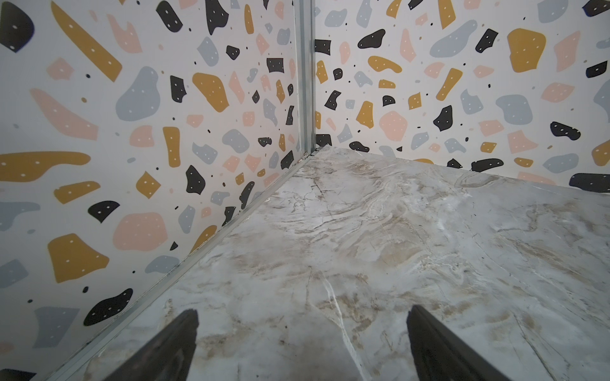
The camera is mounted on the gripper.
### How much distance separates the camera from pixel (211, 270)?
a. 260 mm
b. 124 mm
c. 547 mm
a. 260 mm

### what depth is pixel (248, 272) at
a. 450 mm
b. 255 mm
b. 255 mm

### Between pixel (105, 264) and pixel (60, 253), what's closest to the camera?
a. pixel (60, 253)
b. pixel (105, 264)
a. pixel (60, 253)

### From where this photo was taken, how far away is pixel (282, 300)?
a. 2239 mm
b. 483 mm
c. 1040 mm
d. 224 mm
d. 224 mm

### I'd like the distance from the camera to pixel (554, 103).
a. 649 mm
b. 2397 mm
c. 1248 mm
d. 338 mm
d. 338 mm

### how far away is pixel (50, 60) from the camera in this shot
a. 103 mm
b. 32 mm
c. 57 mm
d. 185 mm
d. 185 mm

